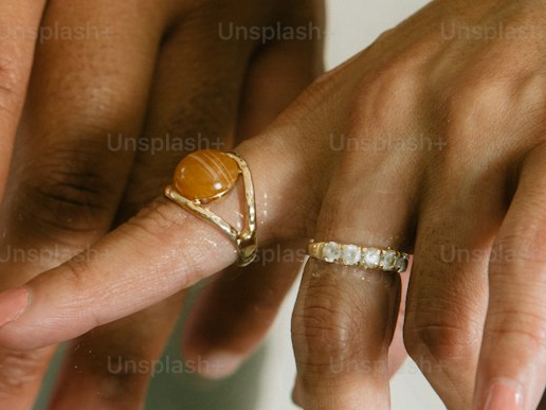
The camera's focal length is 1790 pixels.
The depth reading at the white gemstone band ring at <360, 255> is 327 mm.
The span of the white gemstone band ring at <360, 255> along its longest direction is 19 mm.
